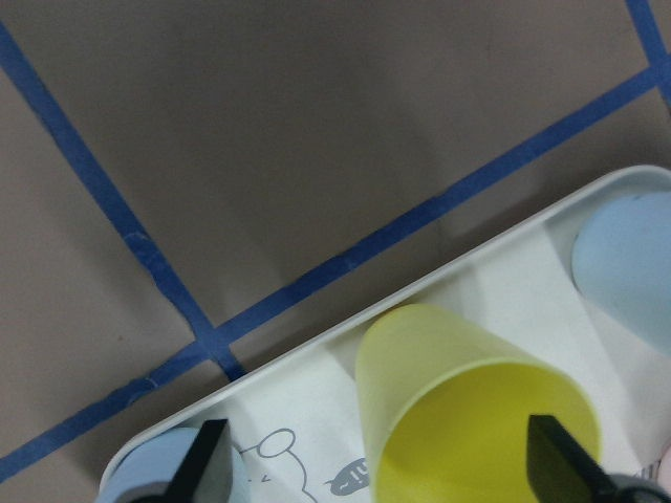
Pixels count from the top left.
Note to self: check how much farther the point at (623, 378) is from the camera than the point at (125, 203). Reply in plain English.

I'd say 1.9 inches.

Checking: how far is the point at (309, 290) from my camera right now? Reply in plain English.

8.7 inches from the camera.

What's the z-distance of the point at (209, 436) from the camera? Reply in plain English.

About 5.2 inches.

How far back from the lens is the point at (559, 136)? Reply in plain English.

8.8 inches.

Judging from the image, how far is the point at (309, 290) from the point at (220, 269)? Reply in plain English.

Approximately 1.6 inches.

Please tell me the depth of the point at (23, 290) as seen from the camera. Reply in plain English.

I'd estimate 8.0 inches.

